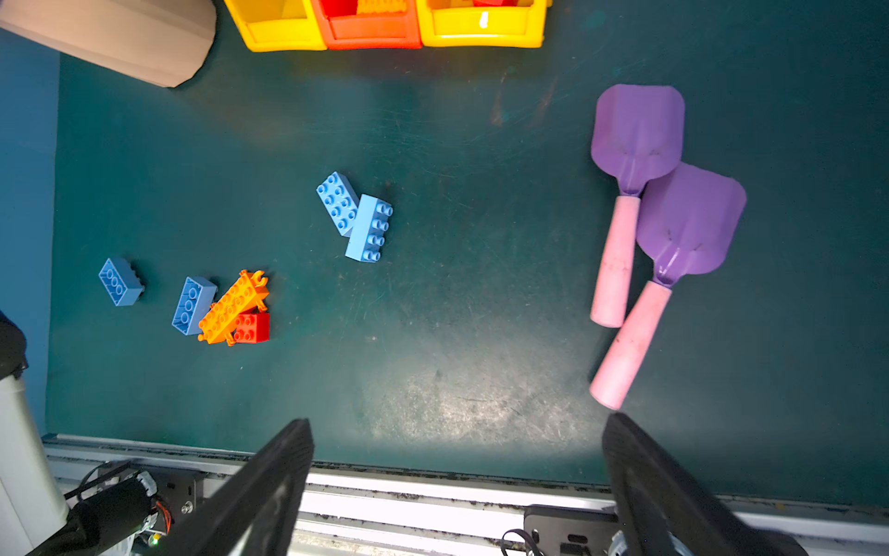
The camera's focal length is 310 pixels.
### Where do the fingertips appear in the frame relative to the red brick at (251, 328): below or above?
Below

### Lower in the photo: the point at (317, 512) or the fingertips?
The point at (317, 512)

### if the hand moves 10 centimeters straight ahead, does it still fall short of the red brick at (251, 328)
Yes

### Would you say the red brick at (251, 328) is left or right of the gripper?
left

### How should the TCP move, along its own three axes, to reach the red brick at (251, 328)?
Left 22.9 centimeters / down 15.0 centimeters / forward 23.9 centimeters

